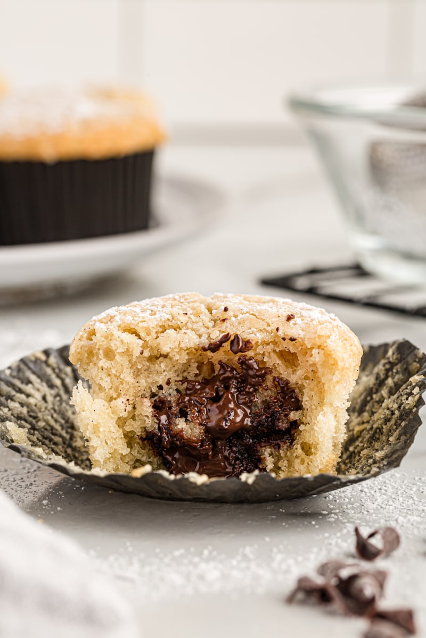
Judging by eye, the half-eaten cupcake at (215, 385) is 12 in from the camera.
In camera coordinates, the spot at (357, 526) has a depth of 12 in.
The spot at (364, 439) sits 13 in from the camera.
Looking through the camera, the spot at (352, 546) is about 11 in away.
